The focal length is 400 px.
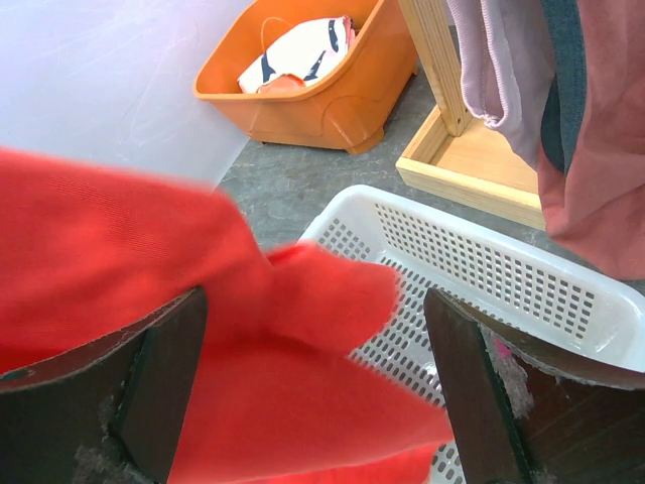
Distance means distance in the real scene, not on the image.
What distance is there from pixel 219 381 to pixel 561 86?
268 millimetres

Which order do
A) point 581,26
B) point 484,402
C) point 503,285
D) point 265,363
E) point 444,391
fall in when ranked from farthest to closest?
point 503,285 > point 581,26 > point 265,363 > point 444,391 > point 484,402

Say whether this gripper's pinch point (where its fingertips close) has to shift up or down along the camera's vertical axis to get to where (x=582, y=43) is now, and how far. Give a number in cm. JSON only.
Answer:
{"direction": "up", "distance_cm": 13.8}

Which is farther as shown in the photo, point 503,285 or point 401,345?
point 401,345

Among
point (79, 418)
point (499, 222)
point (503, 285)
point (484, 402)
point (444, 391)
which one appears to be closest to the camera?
point (79, 418)

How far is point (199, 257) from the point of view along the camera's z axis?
14.5cm

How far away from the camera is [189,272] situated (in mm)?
147

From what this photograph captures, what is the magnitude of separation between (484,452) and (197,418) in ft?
0.332

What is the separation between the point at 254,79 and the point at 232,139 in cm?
19.2

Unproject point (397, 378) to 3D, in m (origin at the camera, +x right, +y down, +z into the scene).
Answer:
(0.089, 0.158, 0.457)

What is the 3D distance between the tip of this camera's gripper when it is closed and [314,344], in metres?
0.040

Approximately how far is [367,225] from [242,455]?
0.393m

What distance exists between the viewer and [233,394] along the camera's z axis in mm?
157

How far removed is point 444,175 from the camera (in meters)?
0.500

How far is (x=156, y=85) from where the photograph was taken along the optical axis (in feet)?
2.575

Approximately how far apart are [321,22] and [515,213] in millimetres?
496

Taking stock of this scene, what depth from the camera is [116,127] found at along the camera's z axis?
2.487 ft

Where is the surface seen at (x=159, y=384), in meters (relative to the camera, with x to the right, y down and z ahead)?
(-0.043, 0.038, 0.105)

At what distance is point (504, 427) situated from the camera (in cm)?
8.7

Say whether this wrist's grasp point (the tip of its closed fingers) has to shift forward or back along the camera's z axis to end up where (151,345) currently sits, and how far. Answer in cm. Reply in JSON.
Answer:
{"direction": "back", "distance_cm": 4.9}

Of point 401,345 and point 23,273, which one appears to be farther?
point 401,345

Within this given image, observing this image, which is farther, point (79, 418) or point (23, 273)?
point (23, 273)

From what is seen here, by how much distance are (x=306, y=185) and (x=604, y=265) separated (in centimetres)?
46.7

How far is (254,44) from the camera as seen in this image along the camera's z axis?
832 mm

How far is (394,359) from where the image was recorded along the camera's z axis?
47.1 centimetres

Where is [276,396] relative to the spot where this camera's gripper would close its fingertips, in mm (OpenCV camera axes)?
(-16, 43, 14)

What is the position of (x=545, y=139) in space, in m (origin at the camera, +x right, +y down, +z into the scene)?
(0.181, -0.083, 0.315)
